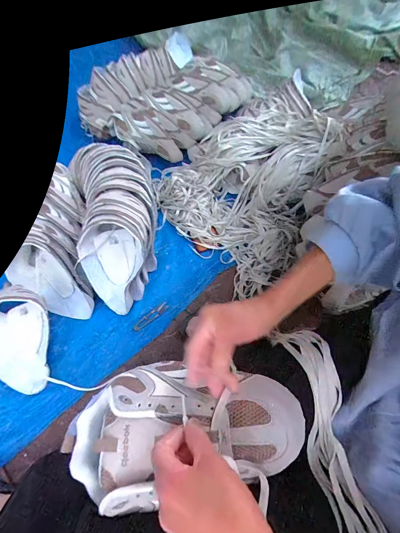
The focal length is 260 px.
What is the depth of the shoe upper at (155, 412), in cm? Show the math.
Endpoints: (63, 441), (305, 438)
True size: about 25.8 cm
Apparent size = sqrt((305 - 63)^2 + (441 - 438)^2) = 242 px
Distance = focal length * true size / apparent size = 260 * 25.8 / 242 = 27.7 cm
